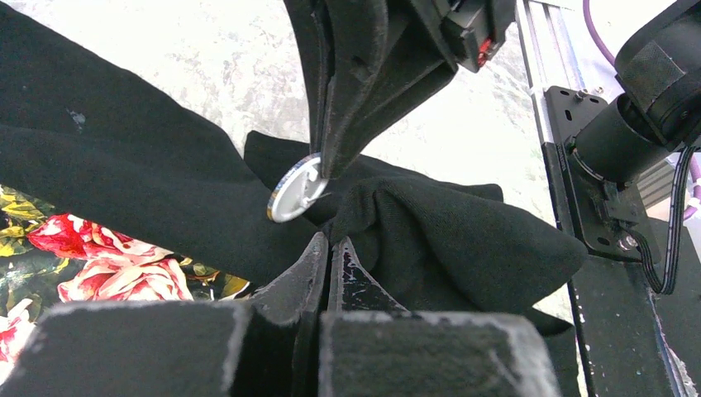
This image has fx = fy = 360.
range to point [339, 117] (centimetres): 14
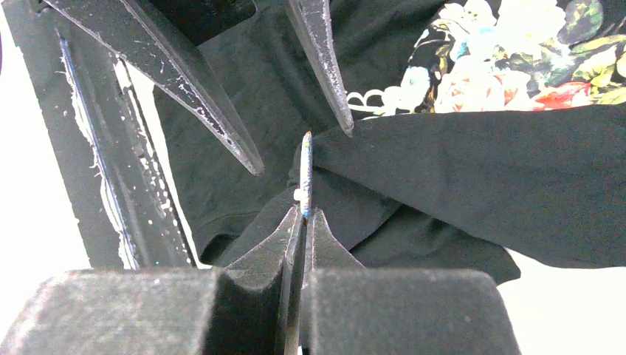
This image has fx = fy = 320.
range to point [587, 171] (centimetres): 22
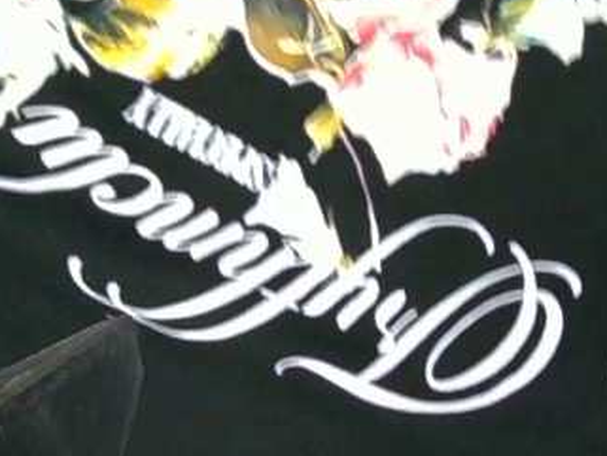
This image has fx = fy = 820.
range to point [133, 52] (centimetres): 24
